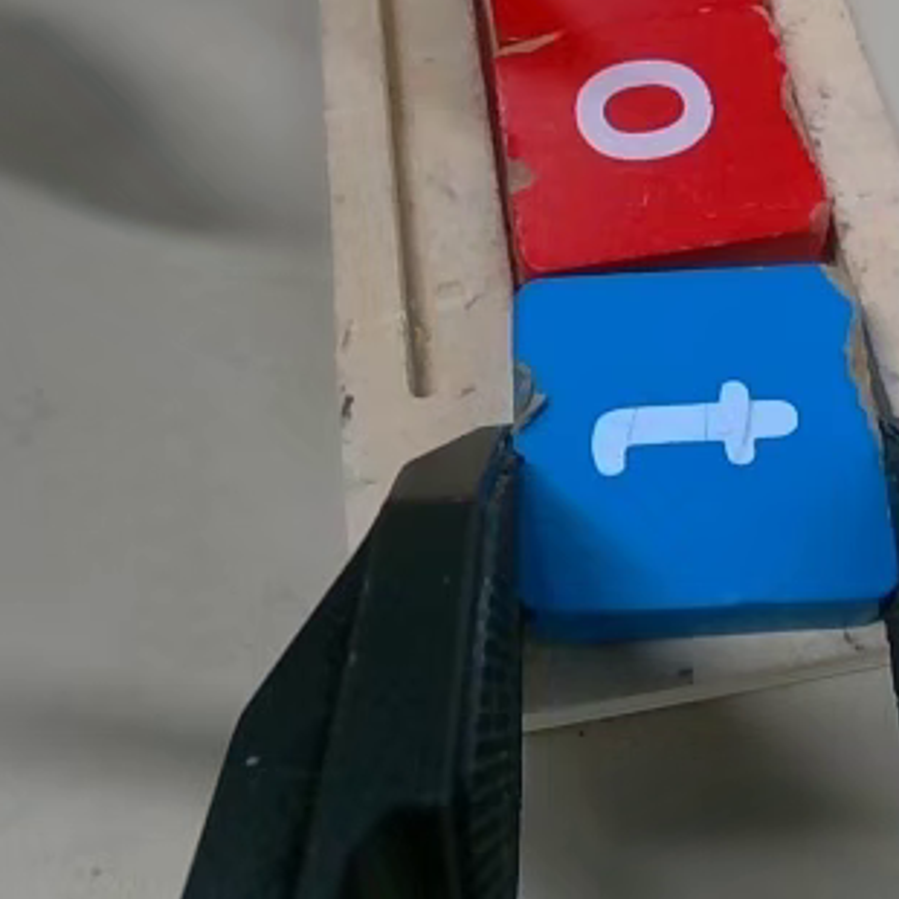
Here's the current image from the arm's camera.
- the blue tile at pixel (700, 450), width
Use cm. A rough figure will do. Answer in JSON.
- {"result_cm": 3}
- If you measured straight from the blue tile at pixel (700, 450) to the red block at pixel (653, 152) with a ruler, what would you get? Use cm. A rough figure will do. Answer in JSON.
- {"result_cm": 3}
